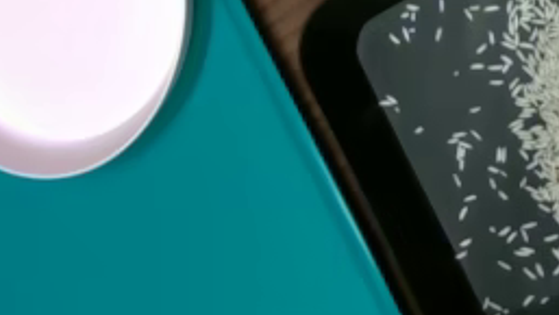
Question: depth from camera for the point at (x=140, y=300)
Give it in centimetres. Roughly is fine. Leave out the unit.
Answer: 40

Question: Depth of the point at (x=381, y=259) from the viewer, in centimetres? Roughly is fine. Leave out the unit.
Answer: 33

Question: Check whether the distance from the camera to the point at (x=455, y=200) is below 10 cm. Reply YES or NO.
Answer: NO

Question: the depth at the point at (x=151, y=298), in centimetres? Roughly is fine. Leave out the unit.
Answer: 40

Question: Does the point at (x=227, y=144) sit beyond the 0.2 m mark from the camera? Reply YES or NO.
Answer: YES

